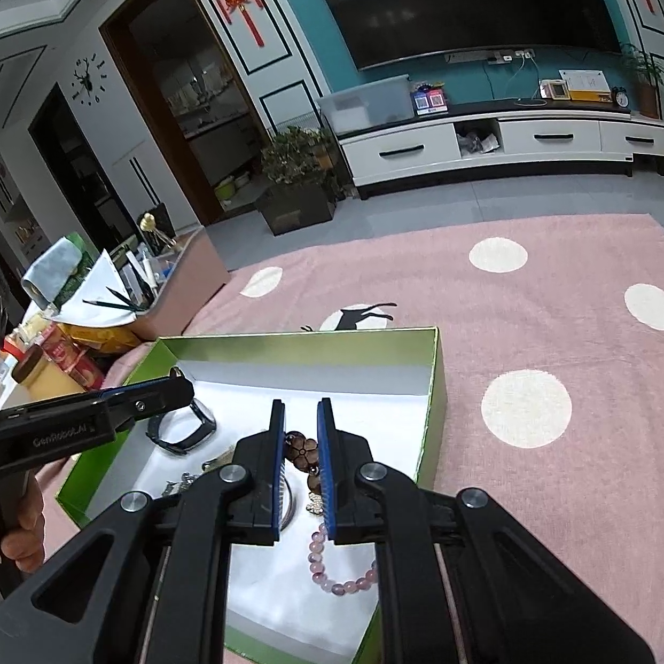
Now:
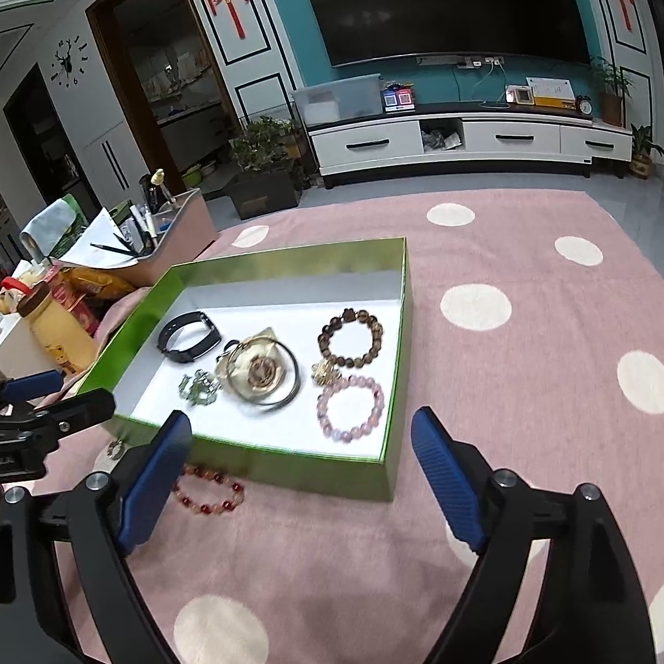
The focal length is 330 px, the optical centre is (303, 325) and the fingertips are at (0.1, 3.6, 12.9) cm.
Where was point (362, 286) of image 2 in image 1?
[382, 377]
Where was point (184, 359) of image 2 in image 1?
[175, 451]
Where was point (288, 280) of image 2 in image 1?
[295, 366]
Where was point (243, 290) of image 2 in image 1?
[245, 371]
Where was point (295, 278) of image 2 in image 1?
[303, 365]
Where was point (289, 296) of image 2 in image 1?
[296, 382]
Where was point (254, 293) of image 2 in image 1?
[257, 374]
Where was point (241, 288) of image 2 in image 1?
[241, 368]
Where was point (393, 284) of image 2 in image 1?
[419, 379]
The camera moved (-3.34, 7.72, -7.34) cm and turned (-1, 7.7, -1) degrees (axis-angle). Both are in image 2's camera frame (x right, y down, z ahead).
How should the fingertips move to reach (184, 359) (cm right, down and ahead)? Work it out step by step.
Match in image 1: (175, 451)
Lens distortion: too large to triangulate
Estimated depth: about 34.2 cm
Right of the camera: about -13.0 cm
Down from the camera: about 3.8 cm
Offset = (right, down, depth) - fingertips = (-13.0, 3.8, 34.2) - (0.1, 3.6, 12.9) = (-13.1, 0.2, 21.3) cm
If I closed now, would that point be between the fingertips? no
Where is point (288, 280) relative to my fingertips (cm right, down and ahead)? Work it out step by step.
Match in image 1: (295, 366)
Lens distortion: small
Corrected for the turn = (295, 366) rotated by (1, -7.7, 1) degrees = (250, 360)
Parallax in y = 360 - 280 = 80 px
Pixels from centre = 360 - 325 = 35 px
Depth = (focal length * move down - pixels from centre * move ahead) / parallax = (330 * 7.72 - 35 * (-7.34)) / 80 = (2547.6 - (-256.9)) / 80 = 2804.5 / 80 = 35.1 cm
Right of the camera = (x - centre x) * depth / focal length = (288 - 303) * 35.1 / 330 = -1.6 cm
Down from the camera = (y - centre y) * depth / focal length = (280 - 325) * 35.1 / 330 = -4.8 cm
Offset = (right, down, depth) - fingertips = (-1.6, -4.8, 35.1) - (0.1, 3.6, 12.9) = (-1.7, -8.4, 22.2) cm
If I closed now, would that point be between the fingertips? no
